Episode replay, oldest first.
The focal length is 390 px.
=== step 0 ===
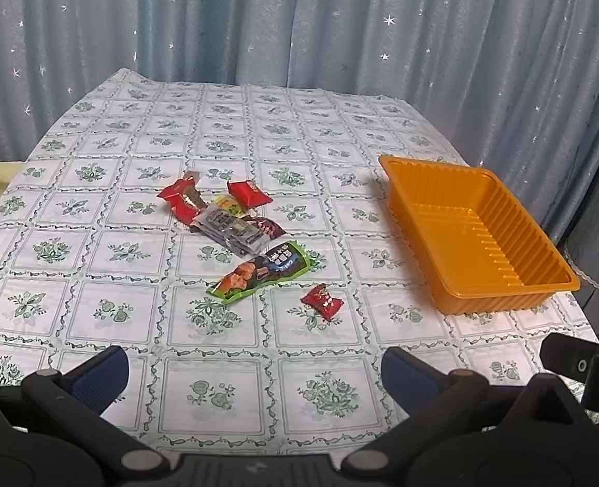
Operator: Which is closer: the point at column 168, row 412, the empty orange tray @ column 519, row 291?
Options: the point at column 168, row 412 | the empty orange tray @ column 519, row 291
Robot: the point at column 168, row 412
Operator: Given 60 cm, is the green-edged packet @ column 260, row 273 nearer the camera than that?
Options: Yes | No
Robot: Yes
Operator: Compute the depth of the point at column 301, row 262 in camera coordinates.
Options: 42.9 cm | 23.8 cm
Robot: 42.9 cm
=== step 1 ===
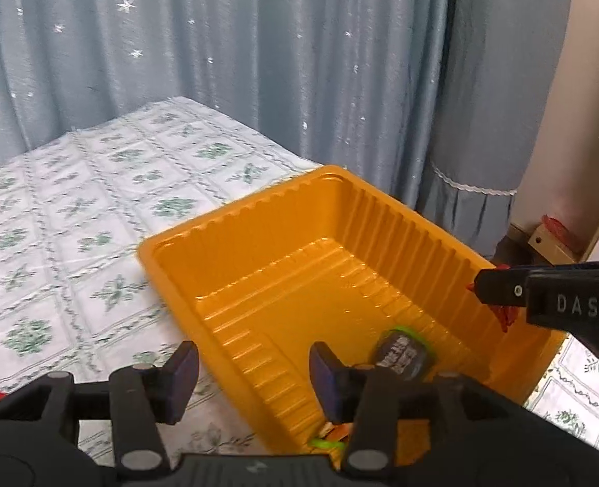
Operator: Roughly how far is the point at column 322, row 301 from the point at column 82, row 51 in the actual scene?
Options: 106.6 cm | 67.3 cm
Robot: 67.3 cm
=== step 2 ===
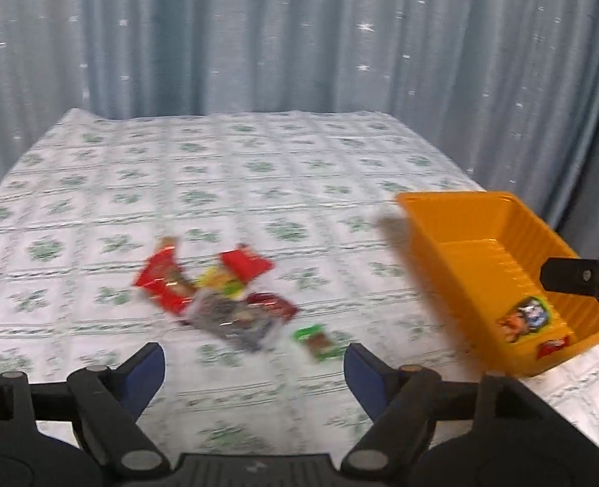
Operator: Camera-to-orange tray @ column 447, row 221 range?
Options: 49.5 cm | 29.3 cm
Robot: 49.5 cm
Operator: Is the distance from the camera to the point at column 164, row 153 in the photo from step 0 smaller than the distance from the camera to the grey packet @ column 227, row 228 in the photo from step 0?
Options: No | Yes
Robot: No
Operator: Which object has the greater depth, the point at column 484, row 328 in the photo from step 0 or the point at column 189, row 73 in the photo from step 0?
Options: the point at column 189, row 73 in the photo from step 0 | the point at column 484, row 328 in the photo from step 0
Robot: the point at column 189, row 73 in the photo from step 0
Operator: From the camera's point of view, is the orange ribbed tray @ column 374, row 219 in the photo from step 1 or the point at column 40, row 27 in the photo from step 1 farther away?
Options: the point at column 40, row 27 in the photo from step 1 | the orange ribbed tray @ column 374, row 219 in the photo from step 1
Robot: the point at column 40, row 27 in the photo from step 1
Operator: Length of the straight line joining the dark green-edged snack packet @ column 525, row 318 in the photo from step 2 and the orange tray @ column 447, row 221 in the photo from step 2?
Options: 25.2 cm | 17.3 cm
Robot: 17.3 cm
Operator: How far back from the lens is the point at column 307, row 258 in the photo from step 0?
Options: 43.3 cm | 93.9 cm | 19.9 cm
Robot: 43.3 cm
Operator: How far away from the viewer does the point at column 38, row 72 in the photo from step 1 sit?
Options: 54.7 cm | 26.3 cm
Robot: 54.7 cm
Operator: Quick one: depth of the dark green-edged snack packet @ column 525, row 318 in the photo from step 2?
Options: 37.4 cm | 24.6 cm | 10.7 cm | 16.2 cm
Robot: 37.4 cm
